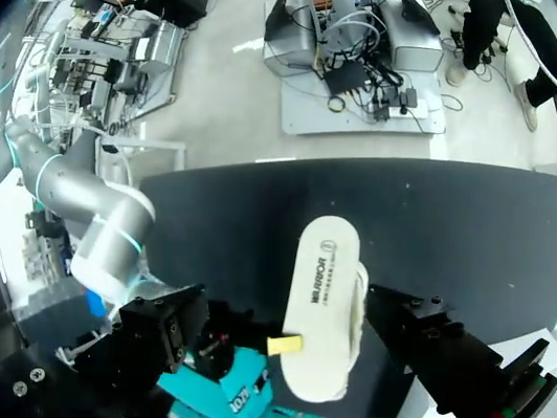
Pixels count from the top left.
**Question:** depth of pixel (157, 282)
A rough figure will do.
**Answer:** Somewhere near 0.32 meters.

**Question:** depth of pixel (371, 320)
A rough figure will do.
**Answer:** Somewhere near 0.09 meters.

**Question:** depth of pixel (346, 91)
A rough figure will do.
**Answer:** Somewhere near 0.89 meters.

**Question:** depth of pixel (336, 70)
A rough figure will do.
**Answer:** Somewhere near 0.86 meters.

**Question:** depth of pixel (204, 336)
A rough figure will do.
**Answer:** Somewhere near 0.21 meters.

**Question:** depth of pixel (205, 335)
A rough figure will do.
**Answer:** Somewhere near 0.21 meters.

